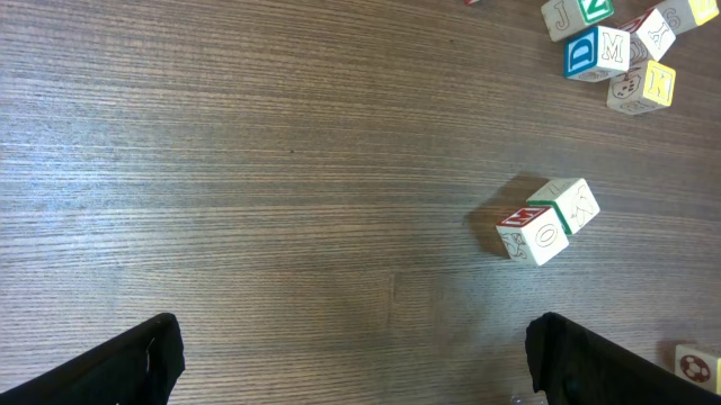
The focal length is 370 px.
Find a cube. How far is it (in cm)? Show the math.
Location: (532, 234)
Edges: (507, 248), (560, 222)
Size in the image = √((560 - 507)² + (248 - 222)²) = 59 px
Physical size ≈ 3.9 cm
Depth = focal length × physical size / size in the image = 370 × 3.9 / 59 = 24.5 cm
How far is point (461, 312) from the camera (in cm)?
26.2
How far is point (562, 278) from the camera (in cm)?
28.7
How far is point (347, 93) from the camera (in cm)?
23.9
